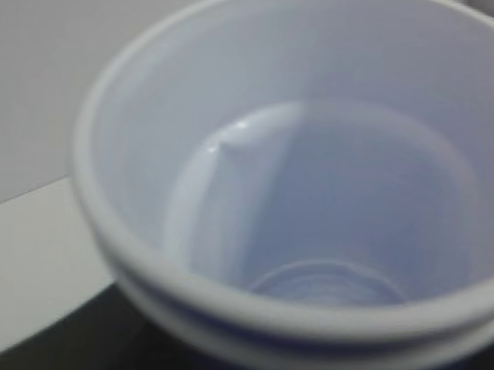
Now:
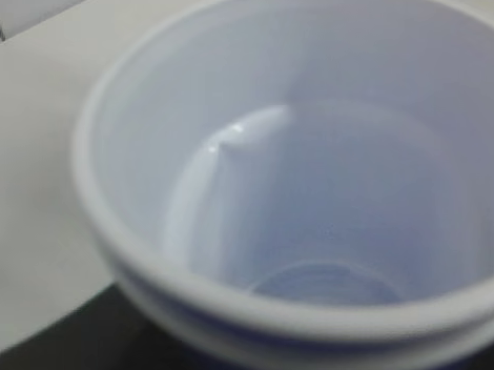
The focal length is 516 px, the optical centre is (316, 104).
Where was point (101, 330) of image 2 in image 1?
on the gripper
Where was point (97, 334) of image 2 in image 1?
on the gripper
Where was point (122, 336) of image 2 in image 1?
on the gripper
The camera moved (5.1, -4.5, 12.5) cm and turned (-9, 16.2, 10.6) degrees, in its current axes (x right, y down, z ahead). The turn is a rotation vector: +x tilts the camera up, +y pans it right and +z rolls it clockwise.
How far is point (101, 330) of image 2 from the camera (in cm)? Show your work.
In image 1: it moves with the camera, so can't triangulate
Depth by eye ≈ 7.0 cm
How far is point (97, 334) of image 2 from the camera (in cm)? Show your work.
In image 1: it moves with the camera, so can't triangulate
Depth by eye ≈ 6.9 cm
